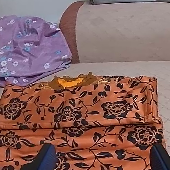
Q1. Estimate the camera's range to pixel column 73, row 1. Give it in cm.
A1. Maybe 93.7 cm.

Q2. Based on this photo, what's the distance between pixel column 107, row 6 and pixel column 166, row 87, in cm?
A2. It comes to 45.0 cm.

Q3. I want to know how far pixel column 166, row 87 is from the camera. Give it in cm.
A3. Pixel column 166, row 87 sits about 52.4 cm away.

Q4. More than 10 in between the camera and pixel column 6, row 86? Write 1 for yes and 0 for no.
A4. 1

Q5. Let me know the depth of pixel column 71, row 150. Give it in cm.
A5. About 36.5 cm.

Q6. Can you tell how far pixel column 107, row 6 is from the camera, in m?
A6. Around 0.760 m.

